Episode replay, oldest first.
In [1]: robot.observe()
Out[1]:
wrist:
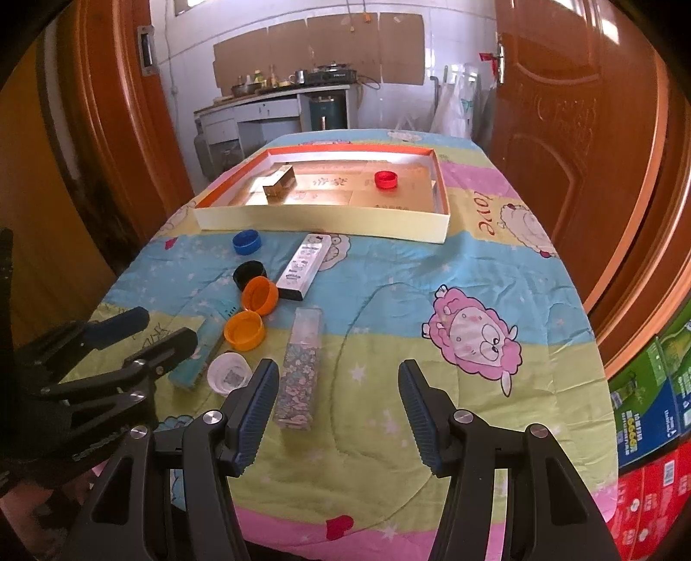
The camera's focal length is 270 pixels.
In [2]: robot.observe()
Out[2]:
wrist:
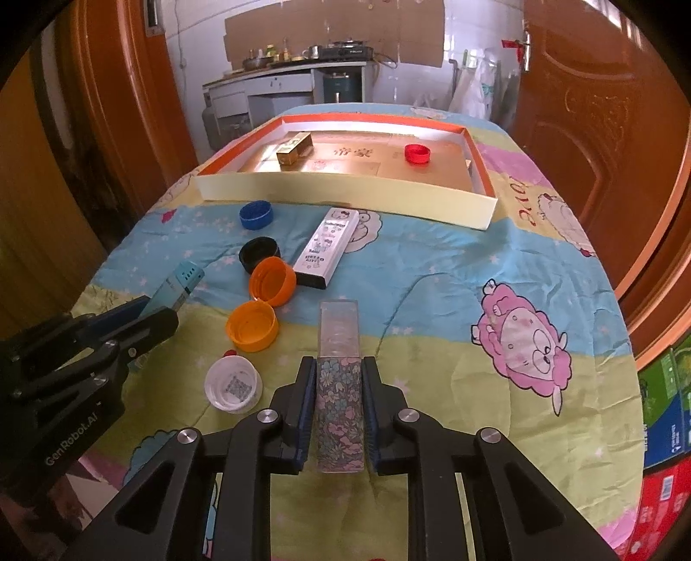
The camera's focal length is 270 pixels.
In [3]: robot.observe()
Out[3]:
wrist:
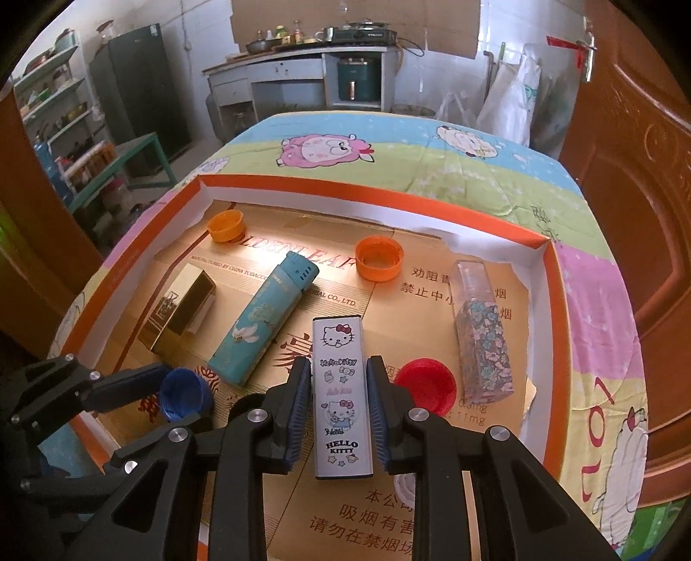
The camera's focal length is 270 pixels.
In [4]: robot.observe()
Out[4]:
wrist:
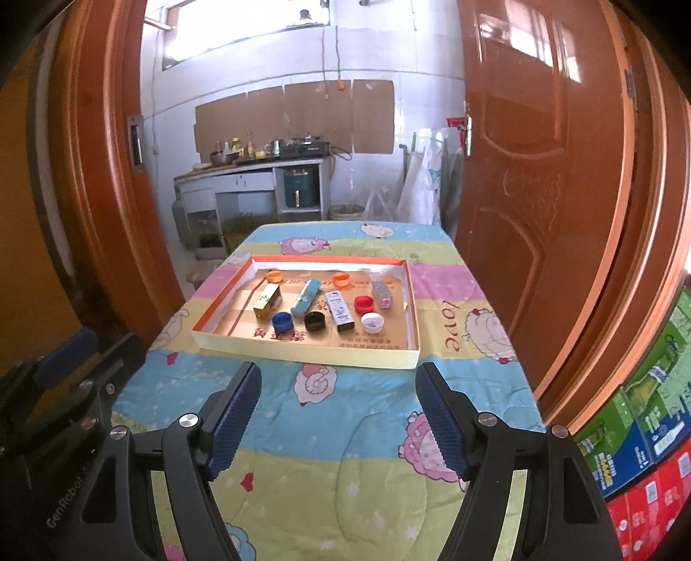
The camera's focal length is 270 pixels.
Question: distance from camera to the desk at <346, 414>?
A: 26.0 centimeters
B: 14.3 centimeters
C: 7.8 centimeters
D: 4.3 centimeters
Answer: A

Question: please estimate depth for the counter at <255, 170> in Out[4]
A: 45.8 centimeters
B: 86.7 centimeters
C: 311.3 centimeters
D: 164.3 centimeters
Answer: D

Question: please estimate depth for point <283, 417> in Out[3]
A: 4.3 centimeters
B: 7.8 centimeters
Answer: B

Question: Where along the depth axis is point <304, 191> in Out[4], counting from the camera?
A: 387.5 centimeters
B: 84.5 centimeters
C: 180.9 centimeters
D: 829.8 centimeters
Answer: C

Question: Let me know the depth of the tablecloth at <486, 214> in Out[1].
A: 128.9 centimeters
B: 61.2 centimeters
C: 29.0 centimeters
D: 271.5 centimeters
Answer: C

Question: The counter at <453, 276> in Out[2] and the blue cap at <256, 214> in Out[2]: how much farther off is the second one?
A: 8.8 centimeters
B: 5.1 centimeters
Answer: B

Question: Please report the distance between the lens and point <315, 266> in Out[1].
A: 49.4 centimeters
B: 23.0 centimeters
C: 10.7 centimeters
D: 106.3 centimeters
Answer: B

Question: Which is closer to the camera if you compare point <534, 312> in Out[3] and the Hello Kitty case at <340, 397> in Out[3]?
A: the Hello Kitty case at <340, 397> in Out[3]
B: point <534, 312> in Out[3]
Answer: A

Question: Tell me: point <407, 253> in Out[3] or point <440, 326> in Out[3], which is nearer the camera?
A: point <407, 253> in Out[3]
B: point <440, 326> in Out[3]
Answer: B

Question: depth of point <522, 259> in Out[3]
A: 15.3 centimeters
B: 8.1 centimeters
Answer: A

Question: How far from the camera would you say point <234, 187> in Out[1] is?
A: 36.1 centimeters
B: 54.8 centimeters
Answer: A

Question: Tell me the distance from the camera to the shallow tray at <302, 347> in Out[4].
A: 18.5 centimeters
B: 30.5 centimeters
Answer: B

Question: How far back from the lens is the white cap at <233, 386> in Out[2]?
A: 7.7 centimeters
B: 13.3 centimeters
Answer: B

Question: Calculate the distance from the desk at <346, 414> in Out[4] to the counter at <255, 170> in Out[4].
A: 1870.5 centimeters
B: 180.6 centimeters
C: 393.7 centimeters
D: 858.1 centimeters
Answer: B

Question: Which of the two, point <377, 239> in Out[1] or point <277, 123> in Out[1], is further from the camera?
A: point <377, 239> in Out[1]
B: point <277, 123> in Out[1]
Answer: B

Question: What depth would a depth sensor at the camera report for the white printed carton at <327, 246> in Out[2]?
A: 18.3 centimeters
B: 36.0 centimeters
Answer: A

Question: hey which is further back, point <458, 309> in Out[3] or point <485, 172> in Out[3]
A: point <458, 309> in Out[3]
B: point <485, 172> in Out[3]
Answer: B

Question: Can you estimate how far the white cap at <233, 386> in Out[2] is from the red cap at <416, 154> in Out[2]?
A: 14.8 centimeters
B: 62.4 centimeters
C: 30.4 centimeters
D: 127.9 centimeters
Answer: C

